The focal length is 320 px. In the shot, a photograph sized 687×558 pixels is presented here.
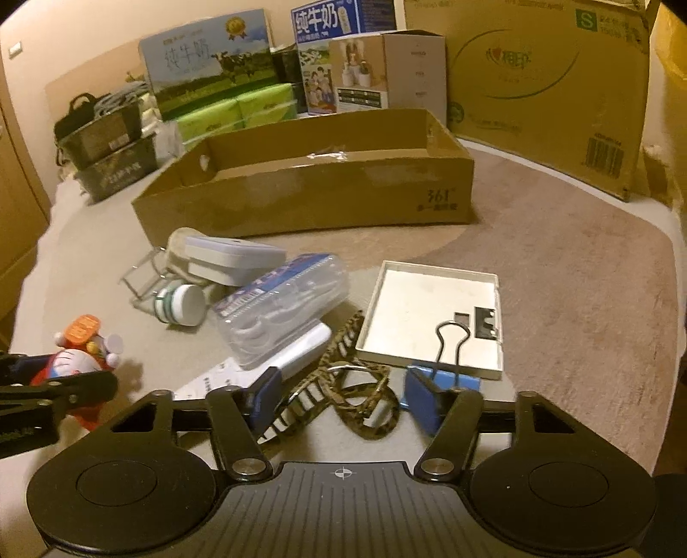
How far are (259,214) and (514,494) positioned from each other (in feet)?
0.925

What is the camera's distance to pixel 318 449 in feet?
0.503

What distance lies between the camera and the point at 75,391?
121mm

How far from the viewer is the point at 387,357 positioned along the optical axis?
184 mm

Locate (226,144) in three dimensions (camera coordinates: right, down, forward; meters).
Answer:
(-0.177, -0.231, 0.424)

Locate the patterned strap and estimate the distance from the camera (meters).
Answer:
(361, 404), 0.152 meters

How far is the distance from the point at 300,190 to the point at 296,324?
0.446ft

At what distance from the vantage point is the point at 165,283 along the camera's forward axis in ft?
0.882

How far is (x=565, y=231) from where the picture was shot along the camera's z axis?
259 millimetres

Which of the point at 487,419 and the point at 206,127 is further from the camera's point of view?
the point at 206,127

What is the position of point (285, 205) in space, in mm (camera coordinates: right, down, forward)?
(-51, -81, 274)

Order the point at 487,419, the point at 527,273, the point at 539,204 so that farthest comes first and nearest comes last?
1. the point at 539,204
2. the point at 527,273
3. the point at 487,419

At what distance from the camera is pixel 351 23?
1.348 feet

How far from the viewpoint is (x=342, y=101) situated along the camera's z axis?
1.491 ft

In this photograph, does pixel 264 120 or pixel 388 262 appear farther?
pixel 264 120

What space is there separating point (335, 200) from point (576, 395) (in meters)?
0.237

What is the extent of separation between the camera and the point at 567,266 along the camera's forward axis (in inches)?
8.86

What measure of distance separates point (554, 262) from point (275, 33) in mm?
2015
